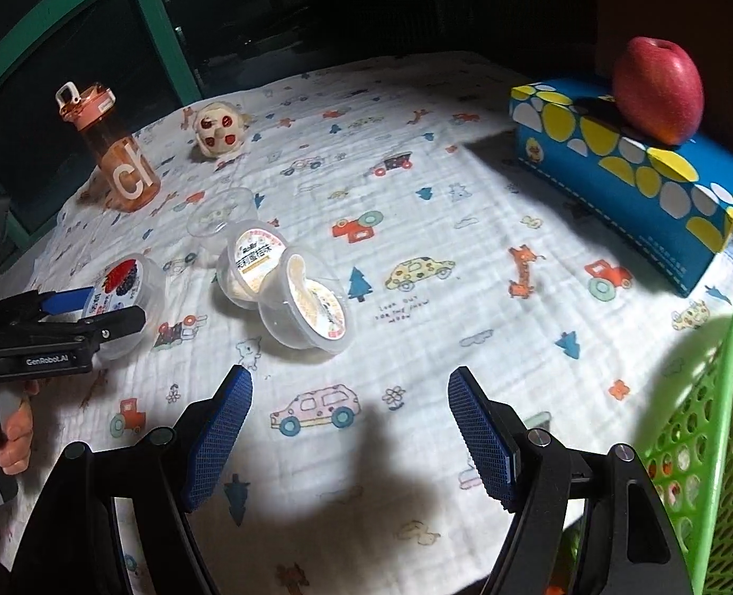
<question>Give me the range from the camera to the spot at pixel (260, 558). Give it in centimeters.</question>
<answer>approximately 12.7 cm</answer>
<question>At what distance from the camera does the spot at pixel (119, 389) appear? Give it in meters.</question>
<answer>approximately 0.212 m</answer>
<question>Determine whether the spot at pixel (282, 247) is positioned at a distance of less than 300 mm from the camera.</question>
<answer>yes</answer>
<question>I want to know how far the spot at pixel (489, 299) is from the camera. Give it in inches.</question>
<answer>approximately 8.1 in</answer>
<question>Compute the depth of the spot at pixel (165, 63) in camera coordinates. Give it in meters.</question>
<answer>approximately 0.412 m</answer>
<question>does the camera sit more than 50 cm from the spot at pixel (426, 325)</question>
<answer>no</answer>
